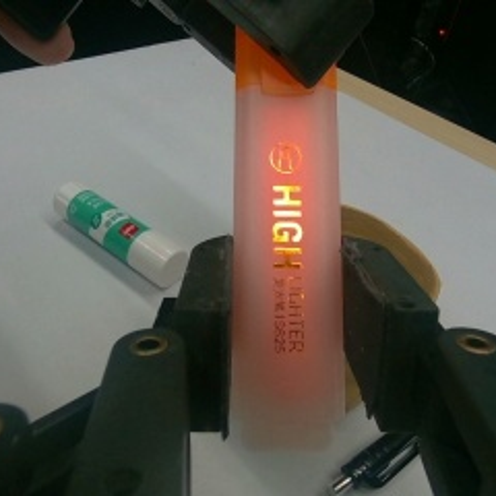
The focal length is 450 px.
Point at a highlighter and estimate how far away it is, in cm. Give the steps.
Position in the image: (288, 362)
Edge pixels: (234, 240), (339, 240)
Size in the image = 339 - 234 = 105 px
Real size ~ 2.1 cm
Distance = focal length * real size / size in the image = 450 * 2.1 / 105 = 9.0 cm
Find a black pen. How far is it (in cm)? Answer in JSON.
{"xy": [381, 461], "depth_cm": 19.6}
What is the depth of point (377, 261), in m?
0.088
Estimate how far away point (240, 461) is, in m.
0.198
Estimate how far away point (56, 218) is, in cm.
29.9
